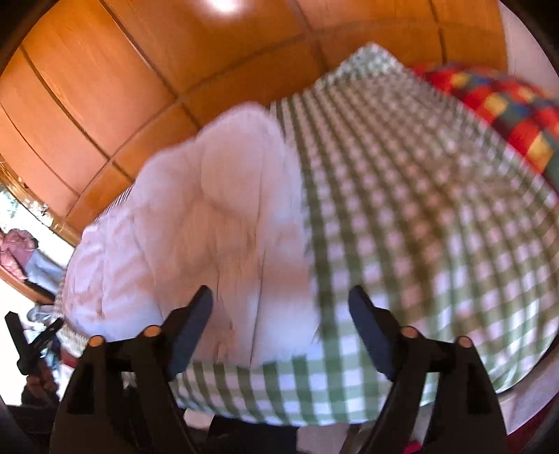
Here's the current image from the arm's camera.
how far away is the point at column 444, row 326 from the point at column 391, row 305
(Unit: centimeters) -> 4.5 cm
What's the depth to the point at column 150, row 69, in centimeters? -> 37.6 cm
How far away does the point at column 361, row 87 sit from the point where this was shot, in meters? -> 0.348 m
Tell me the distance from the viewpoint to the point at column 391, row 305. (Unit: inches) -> 5.2 in
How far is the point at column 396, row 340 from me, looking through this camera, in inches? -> 2.5 in
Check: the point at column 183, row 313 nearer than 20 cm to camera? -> yep
